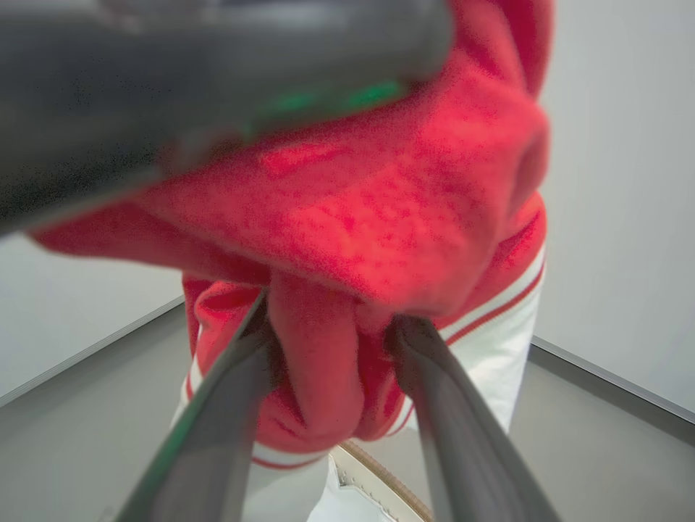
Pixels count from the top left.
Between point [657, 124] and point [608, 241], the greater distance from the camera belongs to point [608, 241].
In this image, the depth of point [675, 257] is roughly 49.4 centimeters.
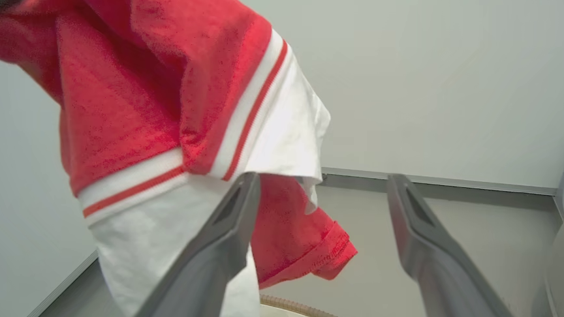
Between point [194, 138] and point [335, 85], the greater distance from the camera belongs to point [335, 85].
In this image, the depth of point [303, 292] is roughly 61.6 centimeters.
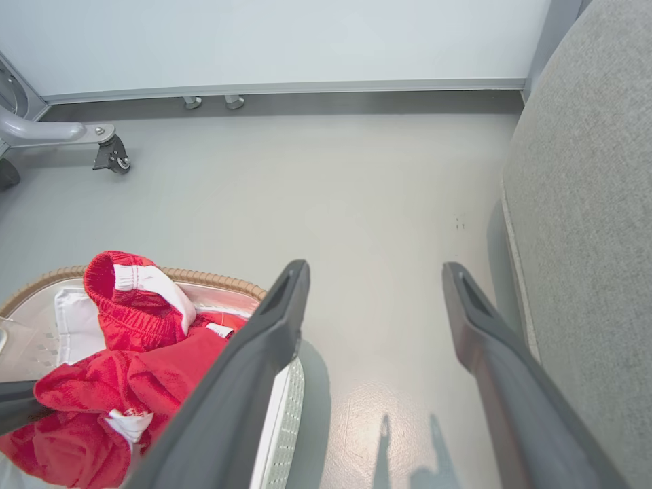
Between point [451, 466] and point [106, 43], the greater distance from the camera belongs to point [106, 43].
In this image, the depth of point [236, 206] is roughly 55.9 centimeters.
